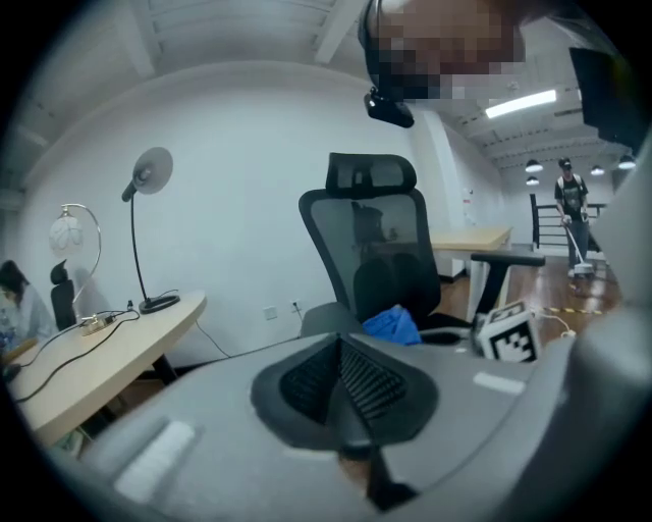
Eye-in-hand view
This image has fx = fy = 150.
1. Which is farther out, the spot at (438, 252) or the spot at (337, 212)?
the spot at (438, 252)
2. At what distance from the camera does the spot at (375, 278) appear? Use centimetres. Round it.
45 cm
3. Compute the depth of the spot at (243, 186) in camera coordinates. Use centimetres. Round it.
85 cm
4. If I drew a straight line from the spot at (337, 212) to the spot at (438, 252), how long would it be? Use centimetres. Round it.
45 cm
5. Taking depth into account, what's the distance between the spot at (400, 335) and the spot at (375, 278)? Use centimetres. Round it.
26 cm
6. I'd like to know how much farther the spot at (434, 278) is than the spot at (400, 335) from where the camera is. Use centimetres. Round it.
30 cm
